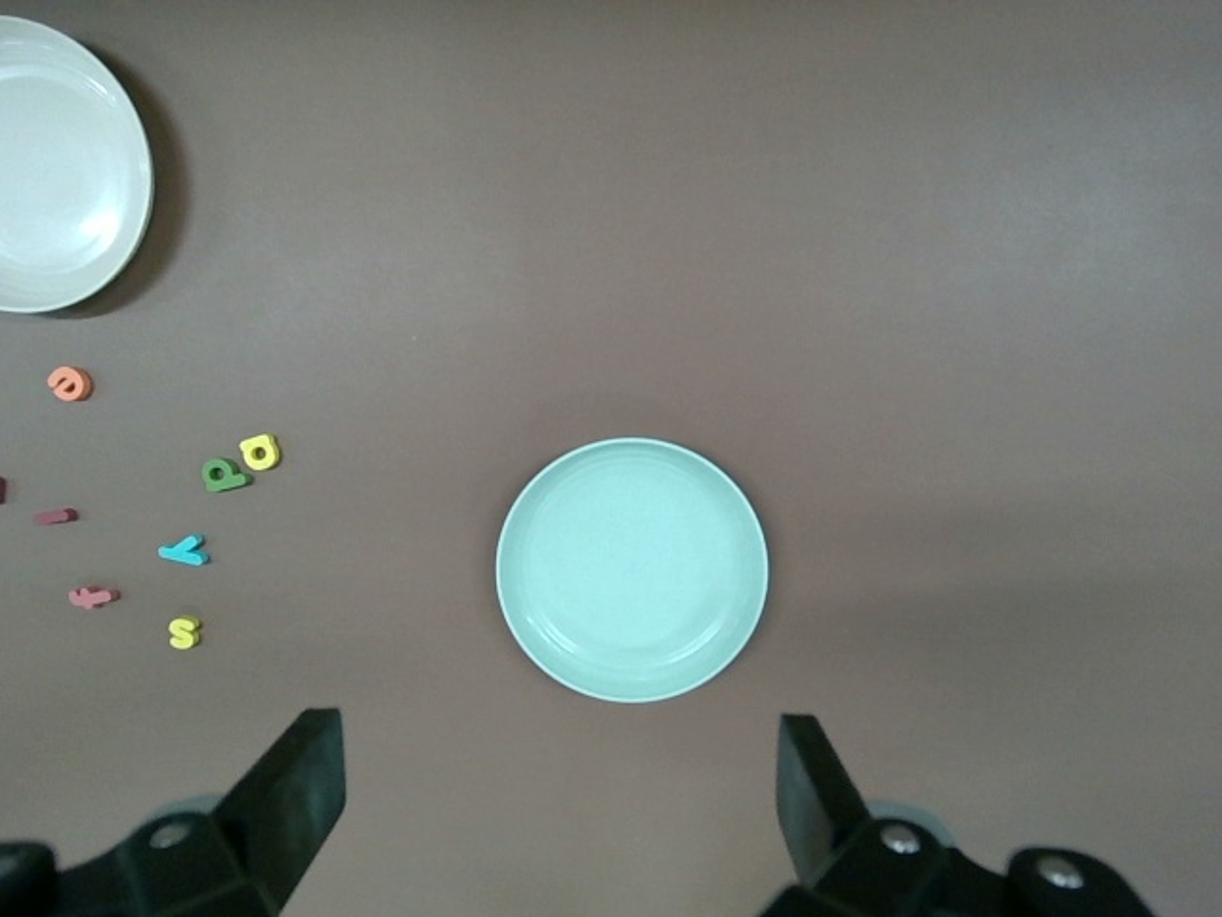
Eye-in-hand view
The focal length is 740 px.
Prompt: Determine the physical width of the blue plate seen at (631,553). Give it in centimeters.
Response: 19.7

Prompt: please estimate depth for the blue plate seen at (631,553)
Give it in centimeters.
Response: 55.5

